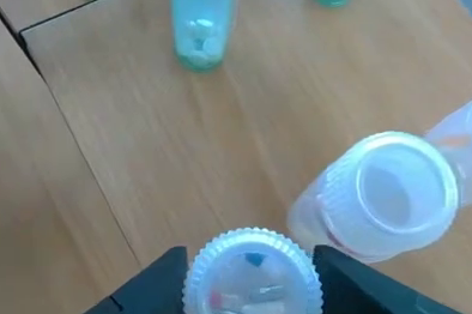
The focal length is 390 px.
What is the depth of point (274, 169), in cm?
16.3
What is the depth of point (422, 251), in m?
0.159
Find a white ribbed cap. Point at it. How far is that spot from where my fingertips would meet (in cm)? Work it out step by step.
Where the fingertips would meet: pixel (258, 260), depth ≈ 10.9 cm
White ribbed cap: pixel (250, 299), depth ≈ 8.8 cm
Forward = object depth − fingertip depth = 8.8 − 10.9 = -2.1 cm
Right of the fingertips ≈ -0.4 cm
Down from the fingertips ≈ 0.5 cm
Straight-line distance = √(forward² + right² + down²) = √((-2.1)² + (-0.4)² + 0.5²) = 2.2 cm
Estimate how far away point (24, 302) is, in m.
0.278
